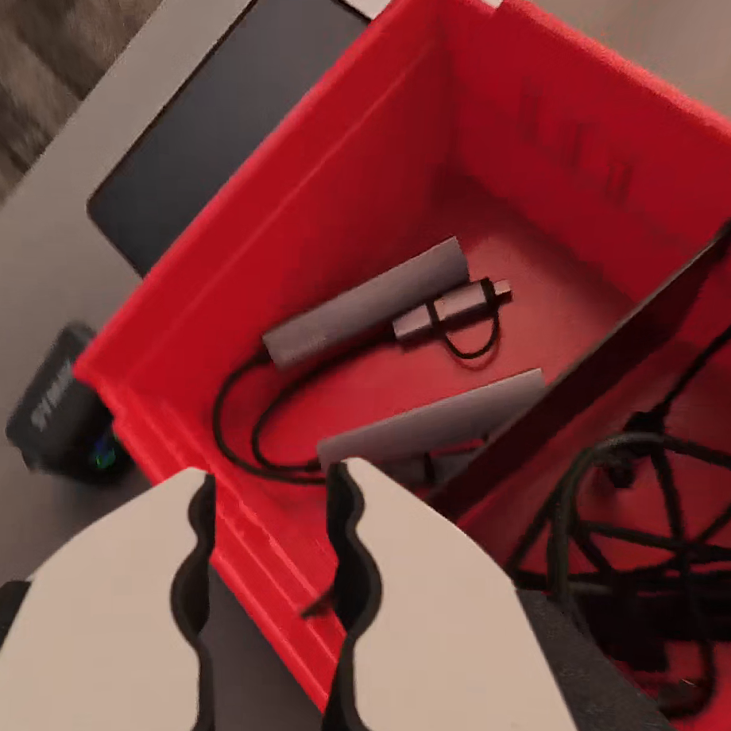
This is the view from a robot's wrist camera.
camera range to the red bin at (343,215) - 0.326 meters.
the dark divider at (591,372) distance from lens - 0.261 meters.
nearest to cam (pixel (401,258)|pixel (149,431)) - Pixel (149,431).
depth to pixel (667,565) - 0.255 meters.
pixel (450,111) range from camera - 0.331 meters.
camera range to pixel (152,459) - 0.251 meters.
